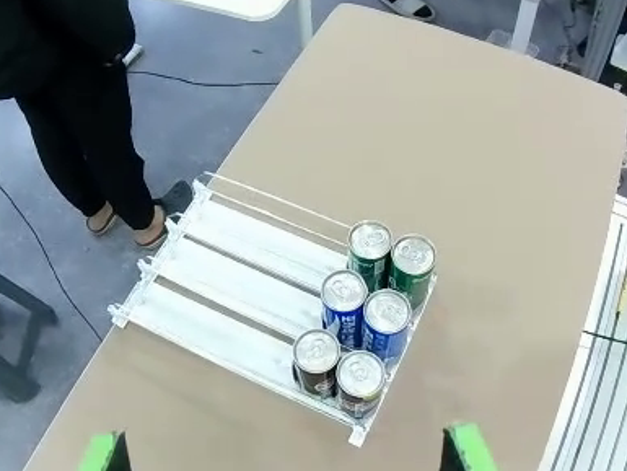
point (179, 23) depth from viewpoint: 2466 millimeters
point (206, 400) distance from viewpoint: 724 millimeters
distance between point (179, 23) and point (601, 25): 1749 millimeters
sensor-to-point (114, 316) distance: 776 millimeters
